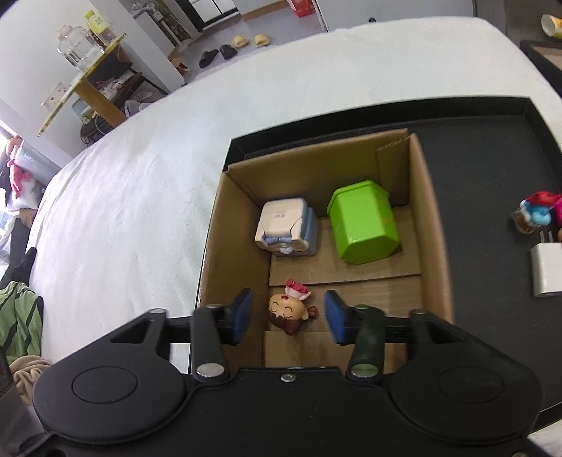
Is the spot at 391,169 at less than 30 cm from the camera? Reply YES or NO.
YES
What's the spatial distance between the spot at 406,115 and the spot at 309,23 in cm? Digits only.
175.5
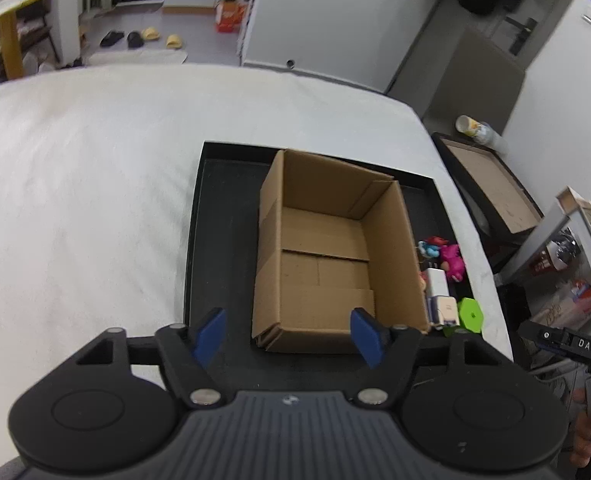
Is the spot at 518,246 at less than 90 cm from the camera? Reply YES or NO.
YES
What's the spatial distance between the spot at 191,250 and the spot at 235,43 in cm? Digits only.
188.2
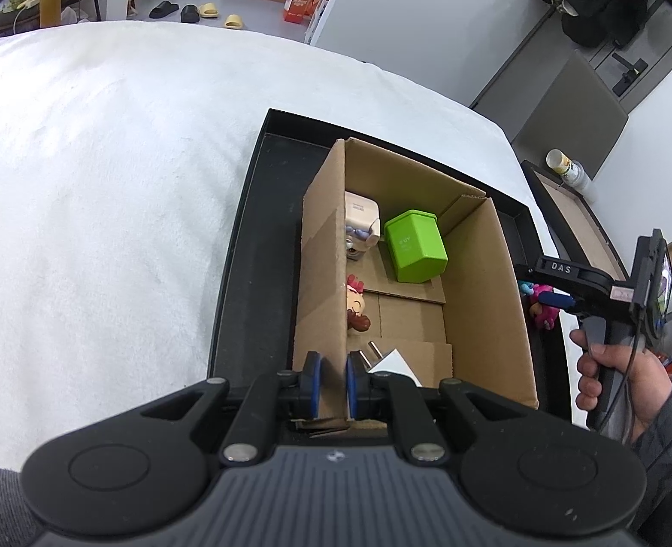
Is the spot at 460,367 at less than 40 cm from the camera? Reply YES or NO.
YES
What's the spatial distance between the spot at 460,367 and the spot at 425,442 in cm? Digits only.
22.5
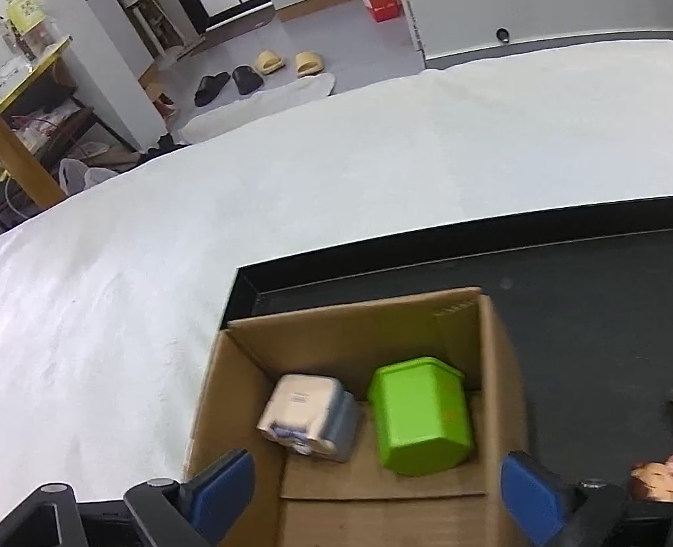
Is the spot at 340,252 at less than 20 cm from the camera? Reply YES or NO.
NO
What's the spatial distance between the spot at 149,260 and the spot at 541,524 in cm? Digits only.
53.9
